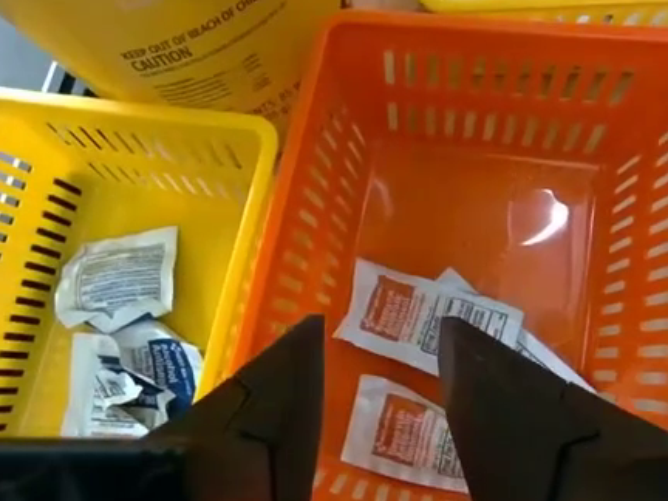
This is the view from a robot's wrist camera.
the plastic orange basket @ (647, 163) camera depth = 6.0 inches
closer to viewer the surface at (214, 33) vs the surface at (594, 207) = the surface at (214, 33)
sensor-to-surface at (551, 144) distance = 7.1 inches
depth at the surface at (364, 429) = 6.7 inches
estimated depth of the surface at (444, 484) = 6.3 inches
